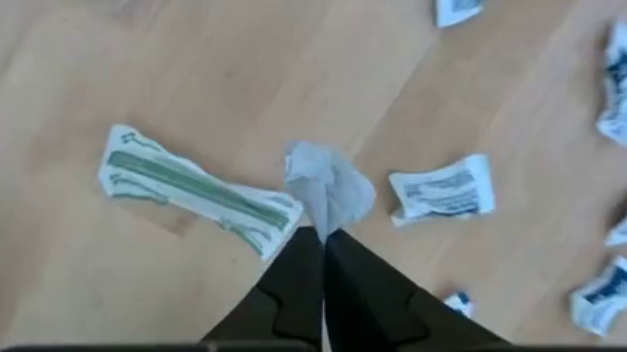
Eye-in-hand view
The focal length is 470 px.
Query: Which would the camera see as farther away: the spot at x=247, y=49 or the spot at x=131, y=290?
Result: The spot at x=131, y=290
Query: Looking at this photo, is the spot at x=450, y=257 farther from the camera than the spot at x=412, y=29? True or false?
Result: True
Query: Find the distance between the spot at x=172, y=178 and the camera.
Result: About 7.8 inches
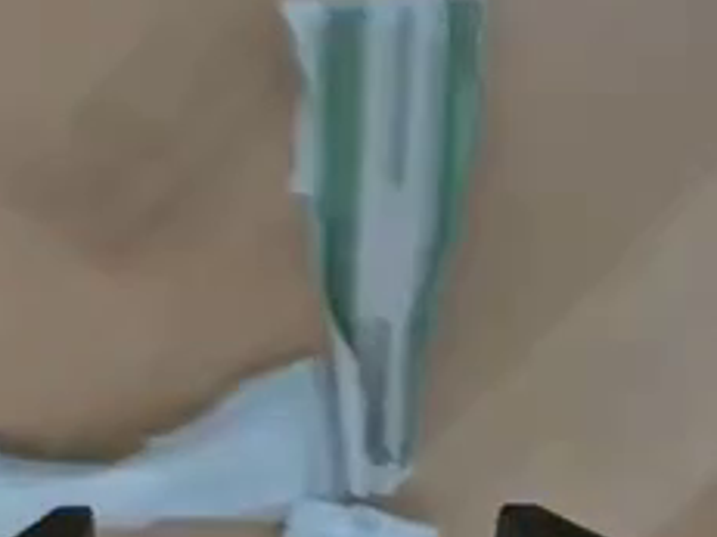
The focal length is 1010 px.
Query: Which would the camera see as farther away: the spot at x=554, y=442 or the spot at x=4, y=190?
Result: The spot at x=554, y=442
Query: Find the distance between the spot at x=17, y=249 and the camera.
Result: About 6.7 inches
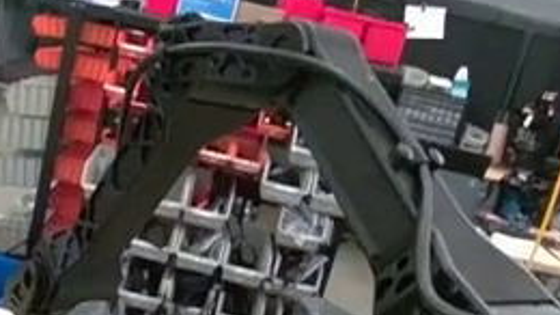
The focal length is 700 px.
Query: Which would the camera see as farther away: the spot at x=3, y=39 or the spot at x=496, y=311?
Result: The spot at x=3, y=39
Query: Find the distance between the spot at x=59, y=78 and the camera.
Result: About 104.5 inches
